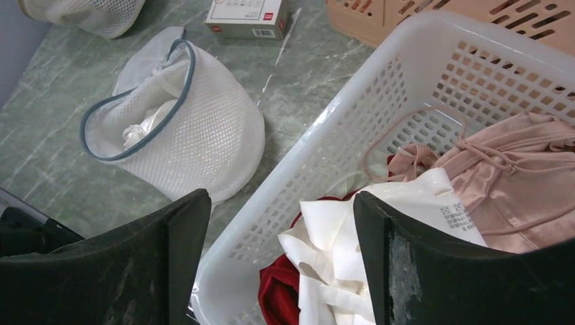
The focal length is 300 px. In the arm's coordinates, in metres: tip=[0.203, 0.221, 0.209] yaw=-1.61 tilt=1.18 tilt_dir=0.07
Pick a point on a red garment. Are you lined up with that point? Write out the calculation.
Red garment: pixel (281, 292)
Spot straight below the gripper: (321, 219)
Error right in the picture: about -0.046 m
Error up in the picture: about -0.064 m
Picture right, in the arm's axes = (cos(yaw), sin(yaw)) = (cos(-1.61), sin(-1.61)) = (-0.039, -0.999)
Picture up, in the arm's axes = (-sin(yaw), cos(yaw)) = (0.999, -0.039)
Move = error right * picture right + error up * picture up = -0.046 * (-0.039, -0.999) + (-0.064) * (0.999, -0.039) = (-0.062, 0.048) m
Goal = tip + move = (0.203, 0.221) + (-0.062, 0.048) = (0.141, 0.269) m
Distance to move = sqrt((-0.062)^2 + 0.048^2) = 0.078 m
Lined up (within 0.02 m)? 0.078 >= 0.02, so no
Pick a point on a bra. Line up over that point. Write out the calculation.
Bra: pixel (339, 237)
Spot straight below the gripper: (321, 219)
Error right in the picture: about 0.015 m
Error up in the picture: about -0.015 m
Picture right, in the arm's axes = (cos(yaw), sin(yaw)) = (cos(-1.61), sin(-1.61)) = (-0.039, -0.999)
Picture up, in the arm's axes = (-sin(yaw), cos(yaw)) = (0.999, -0.039)
Move = error right * picture right + error up * picture up = 0.015 * (-0.039, -0.999) + (-0.015) * (0.999, -0.039) = (-0.016, -0.014) m
Goal = tip + move = (0.203, 0.221) + (-0.016, -0.014) = (0.187, 0.207) m
Distance to move = sqrt((-0.016)^2 + (-0.014)^2) = 0.021 m
Already lined up (within 0.02 m)? 0.021 >= 0.02, so no
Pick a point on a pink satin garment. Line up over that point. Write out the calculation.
Pink satin garment: pixel (515, 176)
Spot straight below the gripper: (321, 219)
Error right in the picture: about 0.173 m
Error up in the picture: about 0.040 m
Picture right, in the arm's axes = (cos(yaw), sin(yaw)) = (cos(-1.61), sin(-1.61)) = (-0.039, -0.999)
Picture up, in the arm's axes = (-sin(yaw), cos(yaw)) = (0.999, -0.039)
Move = error right * picture right + error up * picture up = 0.173 * (-0.039, -0.999) + 0.040 * (0.999, -0.039) = (0.033, -0.174) m
Goal = tip + move = (0.203, 0.221) + (0.033, -0.174) = (0.236, 0.047) m
Distance to move = sqrt(0.033^2 + (-0.174)^2) = 0.177 m
Already lined up (within 0.02 m)? 0.177 >= 0.02, so no
